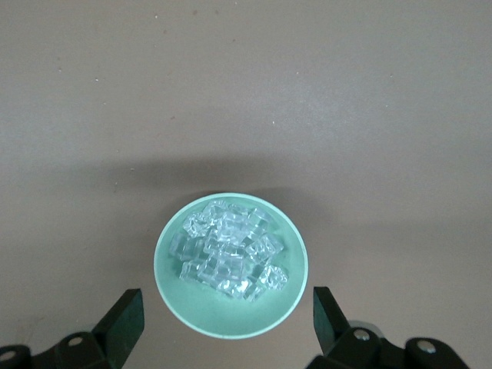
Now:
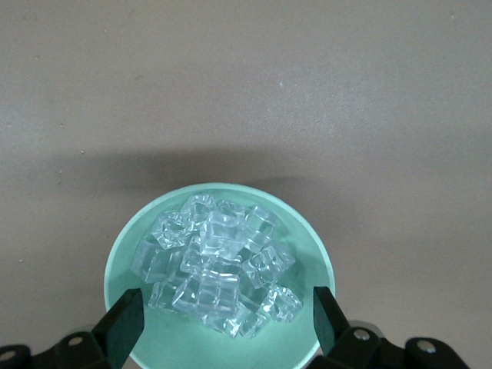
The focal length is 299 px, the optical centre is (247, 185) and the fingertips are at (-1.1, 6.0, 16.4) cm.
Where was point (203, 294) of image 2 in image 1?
[219, 268]
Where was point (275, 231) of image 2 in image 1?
[269, 226]
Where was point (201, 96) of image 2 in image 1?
[217, 127]
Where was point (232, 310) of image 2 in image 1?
[239, 278]
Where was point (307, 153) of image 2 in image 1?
[292, 170]
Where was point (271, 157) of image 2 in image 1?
[267, 171]
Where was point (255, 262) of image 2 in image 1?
[255, 246]
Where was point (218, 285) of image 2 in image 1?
[230, 260]
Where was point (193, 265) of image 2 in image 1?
[212, 249]
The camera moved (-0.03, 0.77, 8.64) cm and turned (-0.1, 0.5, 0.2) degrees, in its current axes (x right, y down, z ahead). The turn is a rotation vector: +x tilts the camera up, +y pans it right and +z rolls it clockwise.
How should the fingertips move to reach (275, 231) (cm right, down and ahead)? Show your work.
Match in image 1: (269, 226)
Lens distortion: small
Corrected for the turn = (269, 226) rotated by (0.1, -0.5, -0.2) degrees = (267, 225)
Shift in x = 267 - 275 = -8 px, too small to triangulate
Depth ≈ 19.2 cm
Right of the camera = (x - centre x) × depth / focal length = (275 - 247) × 19.2 / 299 = 1.8 cm
Down from the camera = (y - centre y) × depth / focal length = (231 - 185) × 19.2 / 299 = 3.0 cm
Offset = (right, down, depth) - fingertips = (1.8, 3.0, 19.2) - (-1.1, 6.0, 16.4) = (2.9, -3.0, 2.8) cm
Between the fingers? no
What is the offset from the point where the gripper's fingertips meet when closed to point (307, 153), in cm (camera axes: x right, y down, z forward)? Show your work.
Match in image 1: (292, 170)
Lens distortion: small
Corrected for the turn = (292, 170) rotated by (0.1, -0.5, -0.2) degrees = (289, 169)
Shift in x = 289 - 307 = -18 px
Pixels from centre = 289 - 247 = 42 px
Depth = (focal length × move right - pixels from centre × move ahead) / shift = (299 × (-0.03) - 42 × 8.64) / (-18) = (-8.97 - 362.88) / (-18) = -371.85 / (-18) = 20.7 cm
Right of the camera = (x - centre x) × depth / focal length = (307 - 247) × 20.7 / 299 = 4.2 cm
Down from the camera = (y - centre y) × depth / focal length = (153 - 185) × 20.7 / 299 = -2.2 cm
Offset = (right, down, depth) - fingertips = (4.2, -2.2, 20.7) - (-1.1, 6.0, 16.4) = (5.3, -8.2, 4.3) cm
Between the fingers? no
